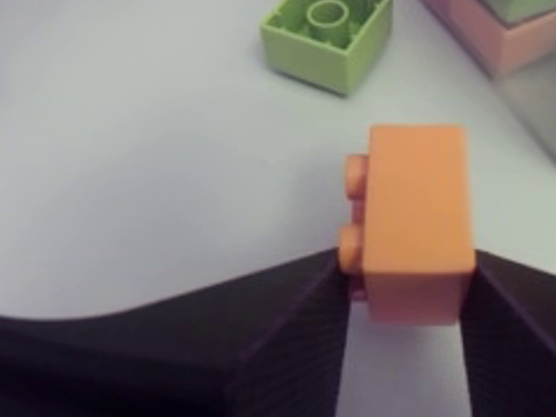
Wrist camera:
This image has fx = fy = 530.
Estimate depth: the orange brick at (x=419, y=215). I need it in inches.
Around 3.5 inches
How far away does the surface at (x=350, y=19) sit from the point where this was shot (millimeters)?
Around 170 millimeters
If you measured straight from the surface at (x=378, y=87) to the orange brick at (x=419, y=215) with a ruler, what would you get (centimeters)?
Around 8.9 centimeters
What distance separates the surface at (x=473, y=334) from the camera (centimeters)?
Around 8.5 centimeters
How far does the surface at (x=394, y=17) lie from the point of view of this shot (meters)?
Around 0.182 meters
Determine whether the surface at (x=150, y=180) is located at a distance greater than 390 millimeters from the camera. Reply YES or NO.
NO
